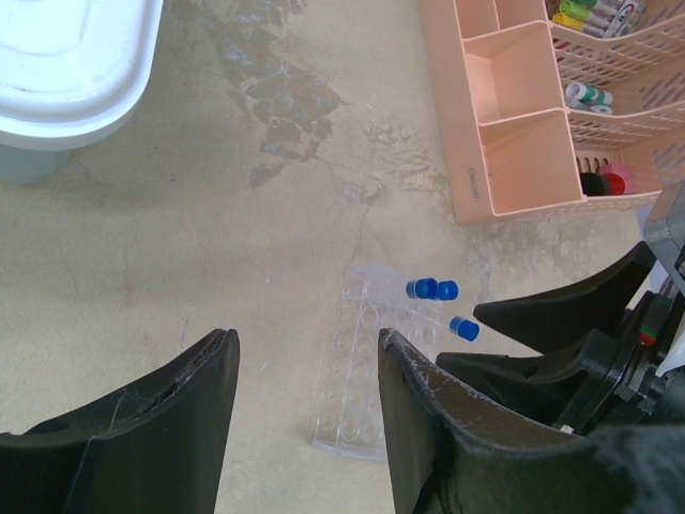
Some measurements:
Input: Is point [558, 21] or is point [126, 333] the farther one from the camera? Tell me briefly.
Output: Of the pair point [558, 21] and point [126, 333], the one farther out is point [558, 21].
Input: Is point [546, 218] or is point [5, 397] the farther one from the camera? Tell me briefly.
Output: Of the pair point [546, 218] and point [5, 397], the one farther out is point [546, 218].
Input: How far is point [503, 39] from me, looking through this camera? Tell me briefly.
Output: Relative to the camera, point [503, 39] sits at a depth of 42.5 centimeters.
